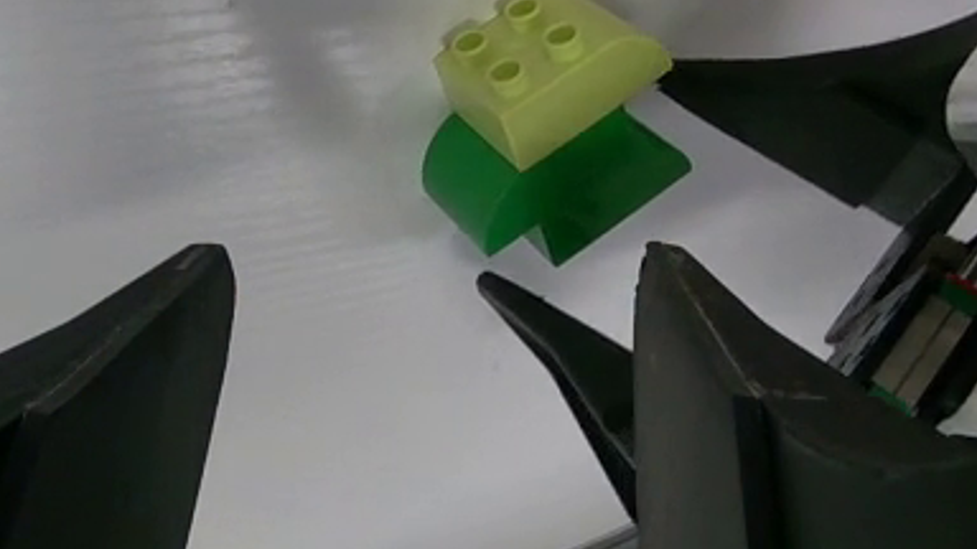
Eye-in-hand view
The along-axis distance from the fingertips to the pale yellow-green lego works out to 8.0cm.
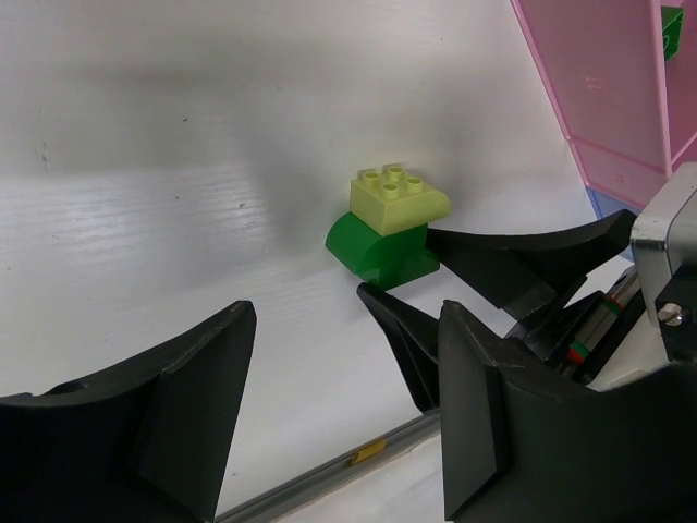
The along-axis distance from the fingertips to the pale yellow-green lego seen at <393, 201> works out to 8.1cm.
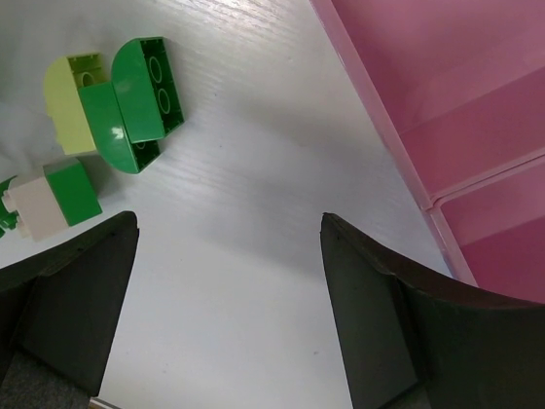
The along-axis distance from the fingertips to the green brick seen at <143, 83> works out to 6.4cm.
